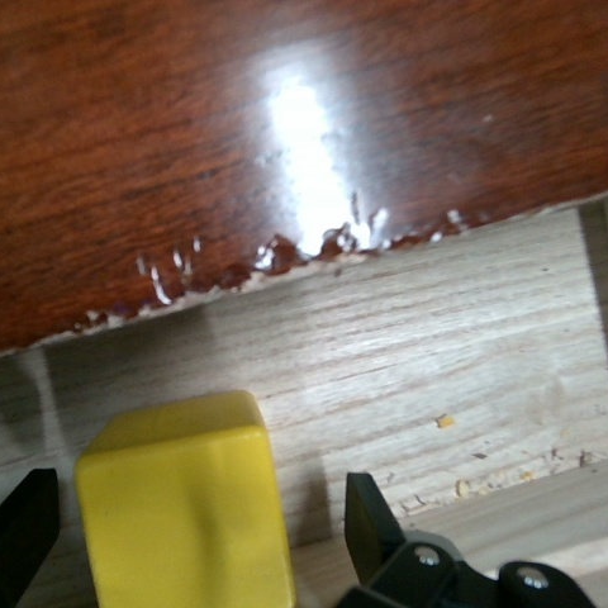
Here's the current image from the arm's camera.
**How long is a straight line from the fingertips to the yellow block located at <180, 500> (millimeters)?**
Approximately 45mm.

